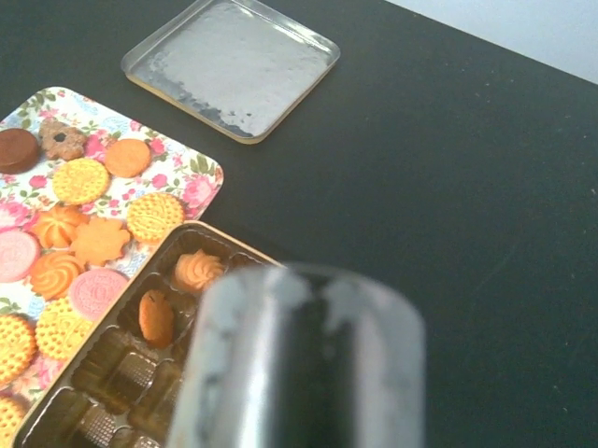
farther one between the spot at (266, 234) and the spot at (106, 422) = spot at (266, 234)
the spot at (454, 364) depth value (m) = 0.323
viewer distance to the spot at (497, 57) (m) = 0.518
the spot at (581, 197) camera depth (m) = 0.425
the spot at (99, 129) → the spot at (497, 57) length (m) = 0.473
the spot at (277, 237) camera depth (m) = 0.353
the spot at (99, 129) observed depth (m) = 0.378
